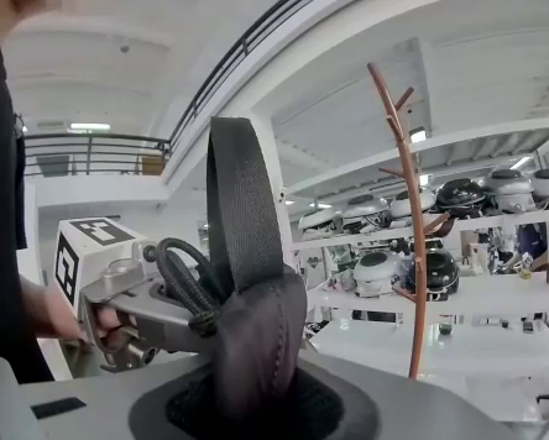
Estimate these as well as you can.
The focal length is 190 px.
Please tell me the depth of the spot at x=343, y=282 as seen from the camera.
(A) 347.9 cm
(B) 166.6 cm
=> B
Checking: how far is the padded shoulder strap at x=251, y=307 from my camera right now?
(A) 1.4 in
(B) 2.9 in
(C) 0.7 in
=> B
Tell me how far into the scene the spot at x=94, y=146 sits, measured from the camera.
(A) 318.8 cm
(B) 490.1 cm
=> A
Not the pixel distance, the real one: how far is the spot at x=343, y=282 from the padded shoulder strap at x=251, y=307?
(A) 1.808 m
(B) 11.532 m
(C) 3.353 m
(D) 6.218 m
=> A
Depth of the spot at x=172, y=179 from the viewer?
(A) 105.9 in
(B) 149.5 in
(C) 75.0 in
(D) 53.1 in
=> B
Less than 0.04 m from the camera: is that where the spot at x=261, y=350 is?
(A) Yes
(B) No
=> B
